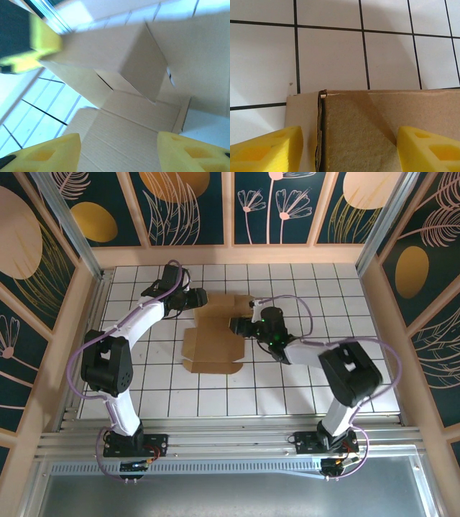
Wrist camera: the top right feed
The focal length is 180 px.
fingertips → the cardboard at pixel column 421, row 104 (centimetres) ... 4.4
